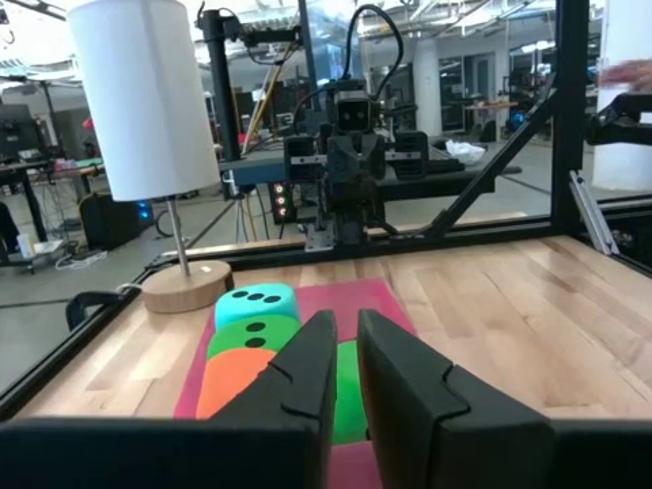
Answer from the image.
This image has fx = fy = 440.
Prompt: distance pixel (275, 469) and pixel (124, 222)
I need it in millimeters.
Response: 4859

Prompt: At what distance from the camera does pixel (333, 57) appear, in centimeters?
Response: 115.1

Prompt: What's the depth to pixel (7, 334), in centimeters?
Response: 276.3

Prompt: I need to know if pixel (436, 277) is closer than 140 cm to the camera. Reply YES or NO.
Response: YES

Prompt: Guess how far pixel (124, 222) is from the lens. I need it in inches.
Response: 174.2

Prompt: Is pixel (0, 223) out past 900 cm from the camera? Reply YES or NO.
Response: NO

